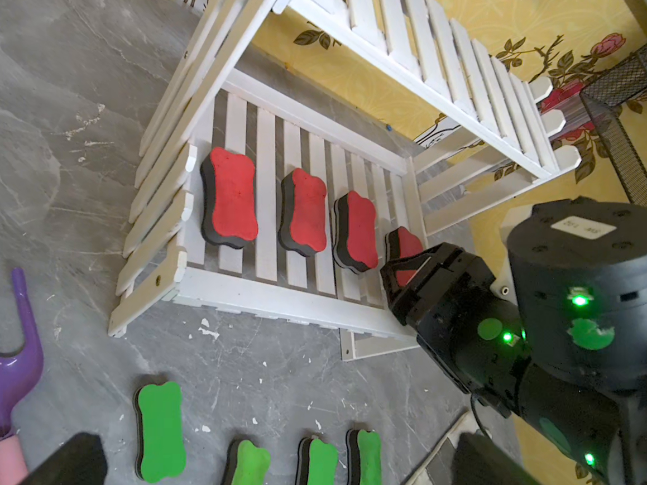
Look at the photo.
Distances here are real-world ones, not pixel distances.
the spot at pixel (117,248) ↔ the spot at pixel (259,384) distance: 20.1 centimeters
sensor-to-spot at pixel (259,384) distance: 40.2 centimeters
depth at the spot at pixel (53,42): 37.1 centimeters
